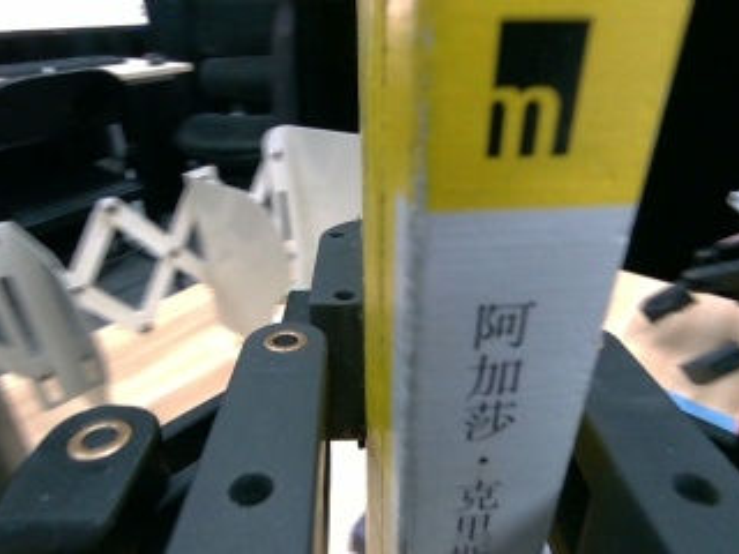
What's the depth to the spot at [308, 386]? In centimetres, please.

6.7 centimetres.

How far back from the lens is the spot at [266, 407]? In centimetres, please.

6.3 centimetres.

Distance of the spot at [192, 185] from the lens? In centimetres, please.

36.2 centimetres.

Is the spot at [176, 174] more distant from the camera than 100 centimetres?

Yes.

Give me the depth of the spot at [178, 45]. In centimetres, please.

213.9 centimetres.

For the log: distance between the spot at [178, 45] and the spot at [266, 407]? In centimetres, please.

244.4 centimetres.

